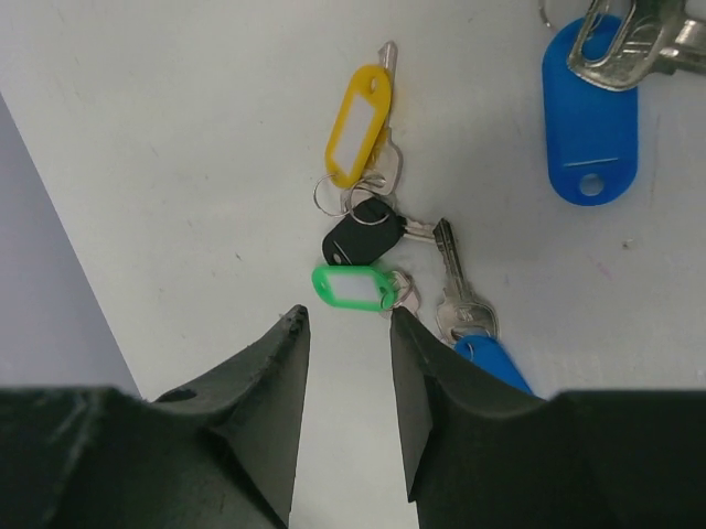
Prompt: In the camera image, which one lacks the other on its right side: the yellow tag at [364, 112] or the bigger silver key at [660, 39]?
Response: The bigger silver key.

Prompt: If the green tag at [344, 287] tows the bigger silver key at [660, 39] behind it, which way is the pair heading in the image, left or right?
Response: Left.

Prompt: In the camera view, is neither 'the gripper is left of the blue tag at [591, 120]' nor 'the blue tag at [591, 120] is right of the gripper' false?
Response: Yes.

Prompt: Seen from the camera, does reaching the blue tag at [591, 120] from its left put the hand between the yellow tag at [364, 112] and the blue tag at [591, 120]?
Response: Yes.

Prompt: Under the convention that brightness falls off with distance from the lens in a depth image, which object shows up more brightly, the bigger silver key at [660, 39] or the black-capped key at [354, 243]?
Response: The bigger silver key.

Prompt: Sorting items by how far they are from the camera, closest first, does the blue tag at [591, 120] come after the green tag at [344, 287]?
Response: No.

